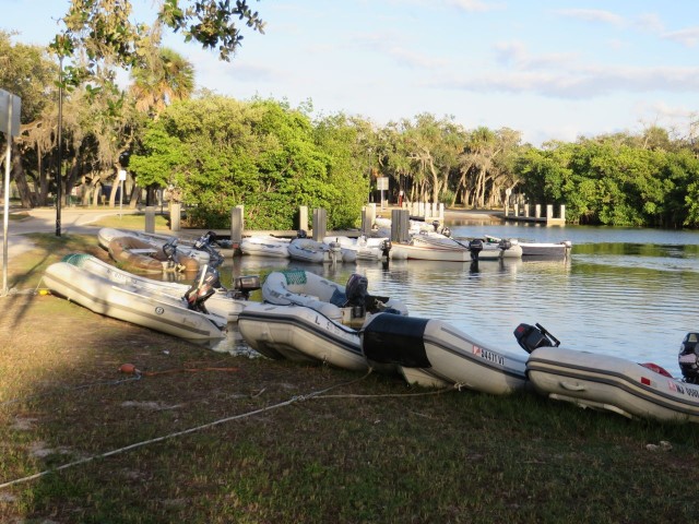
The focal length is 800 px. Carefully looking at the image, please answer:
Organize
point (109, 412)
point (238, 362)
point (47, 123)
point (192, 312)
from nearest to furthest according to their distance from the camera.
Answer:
point (109, 412)
point (238, 362)
point (192, 312)
point (47, 123)

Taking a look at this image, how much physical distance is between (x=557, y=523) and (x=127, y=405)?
4318 mm

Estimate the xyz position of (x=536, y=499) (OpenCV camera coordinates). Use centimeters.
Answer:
(126, 160, 539)

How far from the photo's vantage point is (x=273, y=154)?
4272 cm

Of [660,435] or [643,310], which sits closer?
[660,435]

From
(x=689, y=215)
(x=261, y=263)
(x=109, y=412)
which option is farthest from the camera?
(x=689, y=215)

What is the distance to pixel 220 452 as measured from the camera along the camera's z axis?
6129 millimetres

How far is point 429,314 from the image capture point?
19938 millimetres

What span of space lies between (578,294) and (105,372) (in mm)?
18740

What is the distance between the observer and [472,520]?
4.94 metres

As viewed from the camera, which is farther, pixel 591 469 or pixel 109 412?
pixel 109 412

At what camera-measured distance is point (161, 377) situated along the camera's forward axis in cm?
908

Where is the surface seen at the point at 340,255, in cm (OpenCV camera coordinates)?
(-39, -25, 3381)

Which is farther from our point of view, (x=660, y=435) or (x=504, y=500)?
(x=660, y=435)

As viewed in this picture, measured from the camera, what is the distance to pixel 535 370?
8305 millimetres

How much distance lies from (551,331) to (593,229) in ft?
183

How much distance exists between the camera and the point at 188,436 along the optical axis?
6.57 m

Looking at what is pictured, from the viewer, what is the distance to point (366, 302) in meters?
16.1

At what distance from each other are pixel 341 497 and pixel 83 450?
2.14m

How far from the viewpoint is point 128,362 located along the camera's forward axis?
9.84 meters

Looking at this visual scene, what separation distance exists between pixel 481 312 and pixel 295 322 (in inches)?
439

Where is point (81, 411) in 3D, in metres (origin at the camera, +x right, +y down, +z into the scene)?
(-2.42, 1.34, 7.23)

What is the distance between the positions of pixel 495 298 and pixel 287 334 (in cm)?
1444
